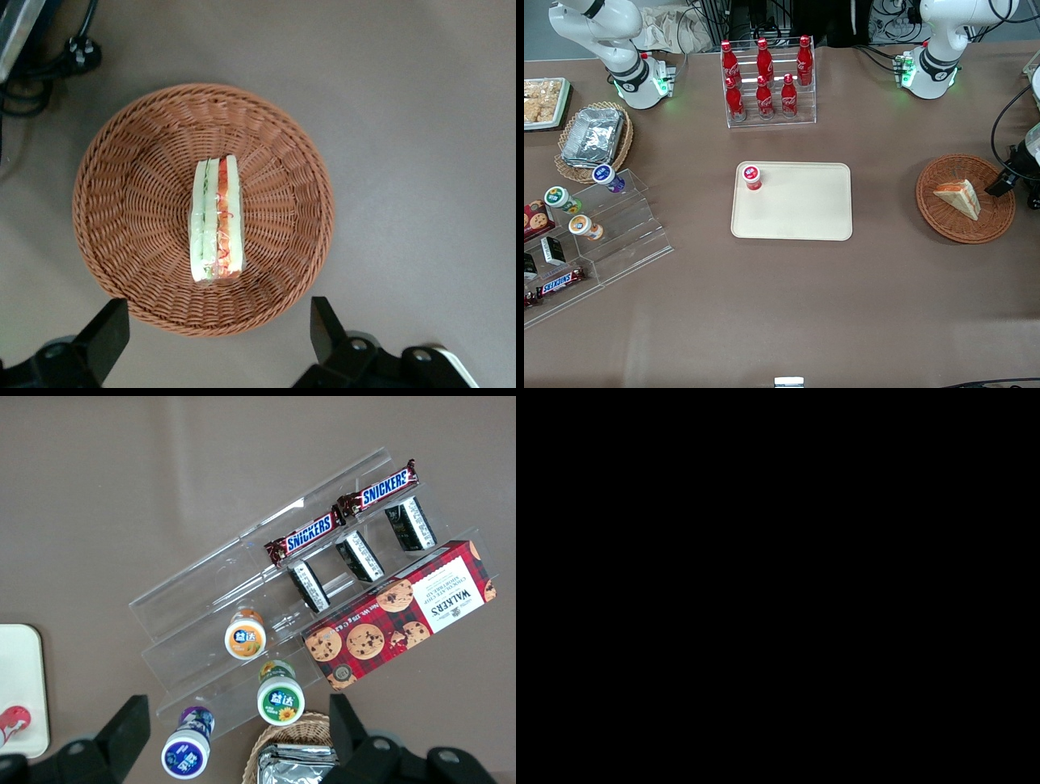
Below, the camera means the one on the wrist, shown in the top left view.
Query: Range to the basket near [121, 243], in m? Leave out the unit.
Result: 0.391
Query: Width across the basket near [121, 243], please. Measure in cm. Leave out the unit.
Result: 29.0
